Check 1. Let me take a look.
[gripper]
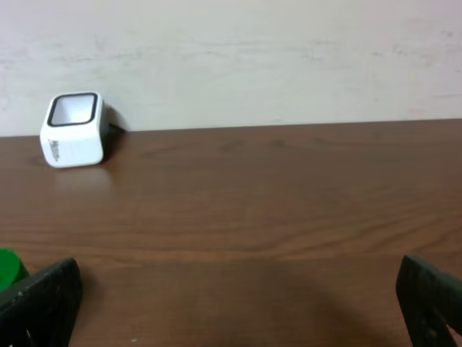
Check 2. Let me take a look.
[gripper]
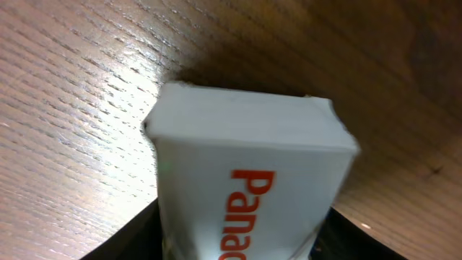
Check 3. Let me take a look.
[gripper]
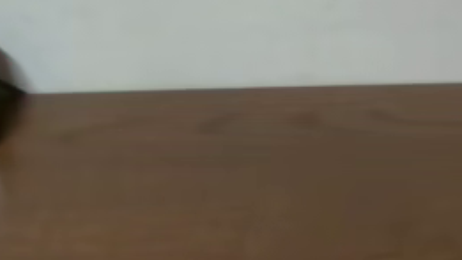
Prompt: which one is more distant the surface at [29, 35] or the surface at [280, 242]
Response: surface at [29, 35]

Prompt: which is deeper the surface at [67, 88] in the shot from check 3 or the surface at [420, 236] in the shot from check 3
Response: surface at [67, 88] in the shot from check 3

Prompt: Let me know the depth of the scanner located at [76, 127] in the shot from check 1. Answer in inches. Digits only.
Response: 18.2

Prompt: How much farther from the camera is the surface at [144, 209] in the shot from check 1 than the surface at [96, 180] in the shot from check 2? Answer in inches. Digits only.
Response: 12.1

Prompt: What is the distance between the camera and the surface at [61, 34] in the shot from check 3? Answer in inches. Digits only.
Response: 23.3

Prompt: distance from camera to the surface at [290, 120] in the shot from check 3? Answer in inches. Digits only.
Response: 21.8

